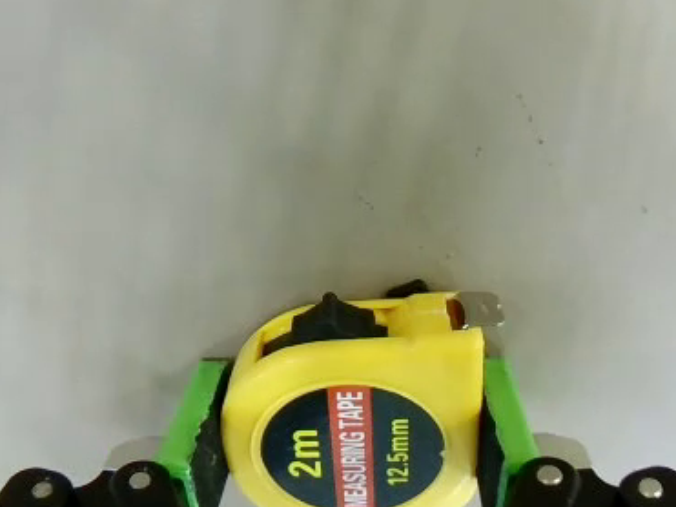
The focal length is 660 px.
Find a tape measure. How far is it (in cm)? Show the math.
Location: (354, 396)
Edges: (223, 413), (480, 413)
Apparent size = 480 - 223 = 257 px
Real size ≈ 5.0 cm
Depth = focal length · real size / apparent size = 660 · 5.0 / 257 = 12.8 cm
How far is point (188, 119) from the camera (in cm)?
12.8
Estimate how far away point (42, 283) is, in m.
0.143
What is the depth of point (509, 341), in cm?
14.9
